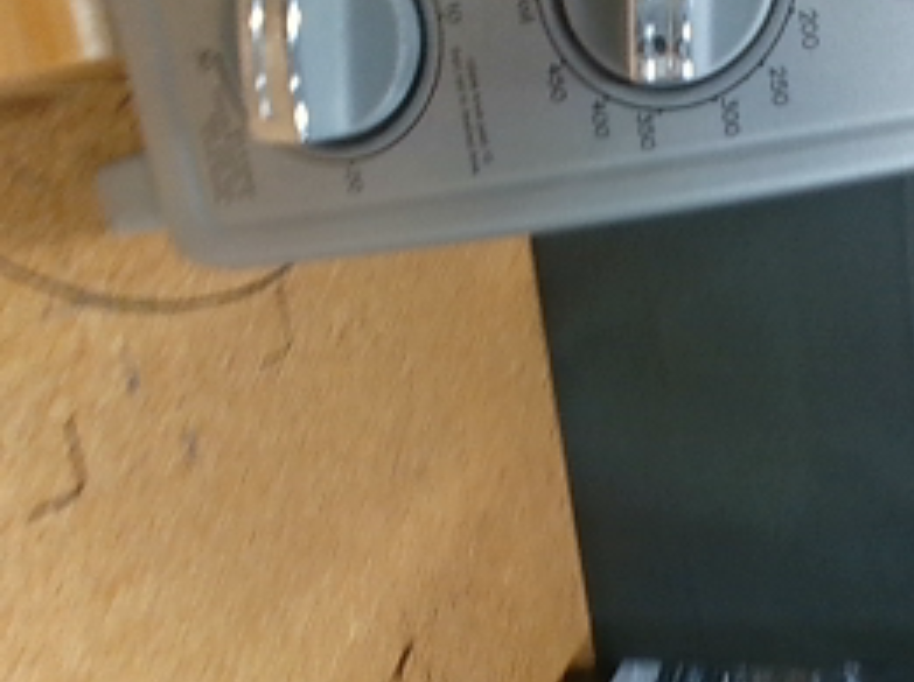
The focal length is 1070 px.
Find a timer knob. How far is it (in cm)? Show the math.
Location: (327, 8)
Endpoints: (239, 40), (421, 40)
Apparent size = 421 - 239 = 182 px
True size ≈ 3.1 cm
Depth = focal length · true size / apparent size = 1070 · 3.1 / 182 = 18.2 cm
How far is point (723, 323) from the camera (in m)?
0.550
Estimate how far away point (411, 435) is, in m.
0.443
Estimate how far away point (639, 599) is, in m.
0.617
